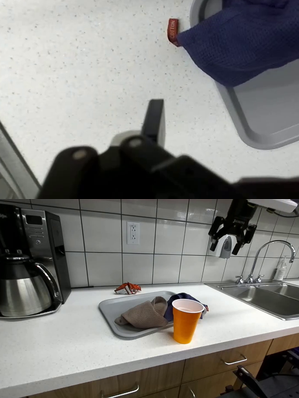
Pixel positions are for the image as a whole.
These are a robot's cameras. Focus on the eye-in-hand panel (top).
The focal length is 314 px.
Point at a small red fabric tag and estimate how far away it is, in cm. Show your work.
Pixel: (173, 32)
Opposite edges: (171, 18), (175, 46)
Apparent span = √((175 − 171)² + (46 − 18)²) = 28 px
Physical span ≈ 3.8 cm
Depth = focal length × physical span / apparent span = 314 × 3.8 / 28 = 42.6 cm
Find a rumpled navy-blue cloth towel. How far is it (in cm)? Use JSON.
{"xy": [260, 35], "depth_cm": 34.9}
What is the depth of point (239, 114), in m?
0.480
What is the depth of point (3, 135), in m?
0.466
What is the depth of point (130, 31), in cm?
40.6
